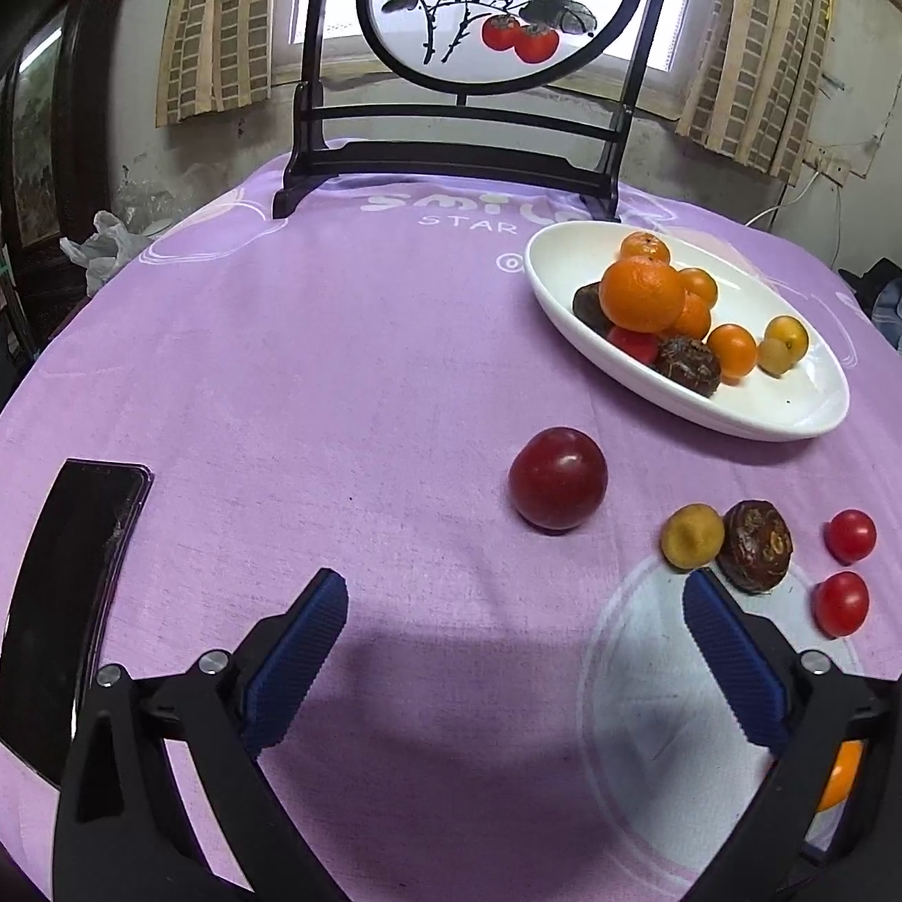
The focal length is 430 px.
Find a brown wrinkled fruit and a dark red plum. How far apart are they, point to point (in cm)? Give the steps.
Brown wrinkled fruit: at (757, 545), depth ≈ 15.7 cm
Dark red plum: at (557, 477), depth ≈ 15.1 cm
Offset in the image plane ≈ 9.2 cm
Depth offset = 15.7 − 15.1 = 0.6 cm
Straight-line distance = √(offset in the image plane² + depth offset²) = √(9.2² + 0.6²) = 9.2 cm
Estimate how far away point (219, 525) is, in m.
0.142
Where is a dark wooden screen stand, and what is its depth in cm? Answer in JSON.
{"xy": [450, 167], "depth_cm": 38.1}
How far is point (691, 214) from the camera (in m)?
0.475
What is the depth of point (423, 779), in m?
0.104
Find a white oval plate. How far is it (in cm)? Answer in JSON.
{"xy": [790, 409], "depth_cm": 24.6}
